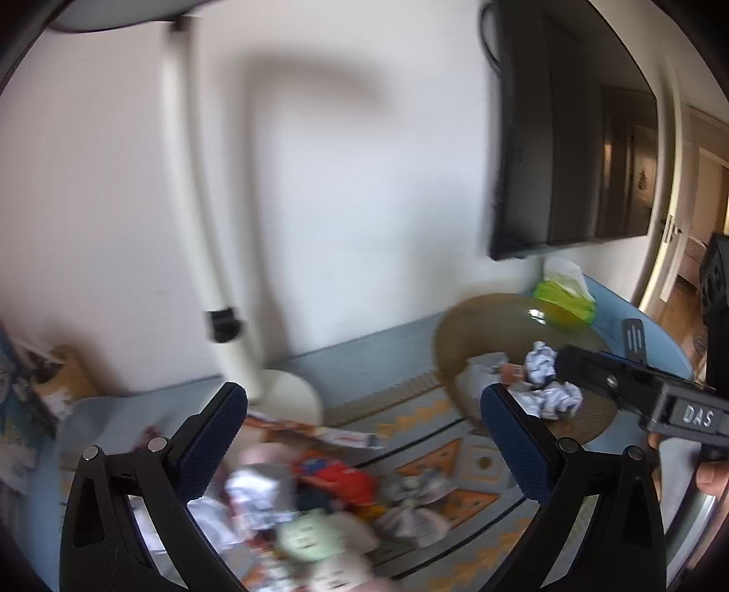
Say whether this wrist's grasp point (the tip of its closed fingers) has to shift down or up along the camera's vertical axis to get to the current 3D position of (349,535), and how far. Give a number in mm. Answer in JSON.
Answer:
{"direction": "down", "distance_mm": 157}

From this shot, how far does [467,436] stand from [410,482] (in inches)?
3.44

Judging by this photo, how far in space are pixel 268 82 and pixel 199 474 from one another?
1.071 ft

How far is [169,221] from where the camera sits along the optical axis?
0.813ft

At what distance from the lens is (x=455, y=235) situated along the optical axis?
408 millimetres

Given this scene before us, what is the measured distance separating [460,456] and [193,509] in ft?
0.879

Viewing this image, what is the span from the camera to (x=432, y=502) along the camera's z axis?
8.53 inches

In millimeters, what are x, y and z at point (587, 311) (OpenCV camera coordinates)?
(413, 15, 385)

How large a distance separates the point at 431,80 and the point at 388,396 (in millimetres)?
413

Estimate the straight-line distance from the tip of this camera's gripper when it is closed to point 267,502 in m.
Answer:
0.125

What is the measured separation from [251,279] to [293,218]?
9.1 cm

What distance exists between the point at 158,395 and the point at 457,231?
0.519m

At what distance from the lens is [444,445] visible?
0.272m

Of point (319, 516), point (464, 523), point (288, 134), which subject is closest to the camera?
point (319, 516)

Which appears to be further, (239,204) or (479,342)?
(479,342)

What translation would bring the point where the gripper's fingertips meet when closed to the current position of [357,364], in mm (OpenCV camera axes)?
(-5, 50, 258)

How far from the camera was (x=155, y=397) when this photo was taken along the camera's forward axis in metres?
0.314

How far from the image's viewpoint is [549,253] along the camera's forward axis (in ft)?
1.440

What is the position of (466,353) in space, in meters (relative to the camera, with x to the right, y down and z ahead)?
(0.147, 0.069, 0.366)

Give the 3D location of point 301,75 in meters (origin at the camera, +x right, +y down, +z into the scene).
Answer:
(-0.064, -0.246, 0.222)

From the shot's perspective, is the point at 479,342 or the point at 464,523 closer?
the point at 464,523

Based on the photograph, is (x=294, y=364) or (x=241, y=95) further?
(x=294, y=364)

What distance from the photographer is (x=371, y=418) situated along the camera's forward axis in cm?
31.3

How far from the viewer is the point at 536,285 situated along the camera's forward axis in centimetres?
57.2

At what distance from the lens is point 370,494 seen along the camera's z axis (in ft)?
0.723

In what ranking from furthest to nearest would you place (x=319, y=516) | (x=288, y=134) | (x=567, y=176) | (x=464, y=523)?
(x=567, y=176) → (x=288, y=134) → (x=464, y=523) → (x=319, y=516)

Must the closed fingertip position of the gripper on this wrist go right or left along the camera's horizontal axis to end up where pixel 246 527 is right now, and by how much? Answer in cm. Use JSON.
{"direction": "left", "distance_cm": 8.9}
